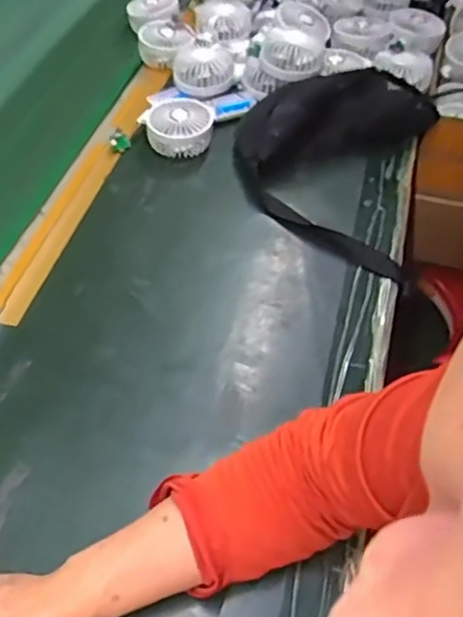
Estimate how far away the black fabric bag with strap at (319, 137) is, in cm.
79.7
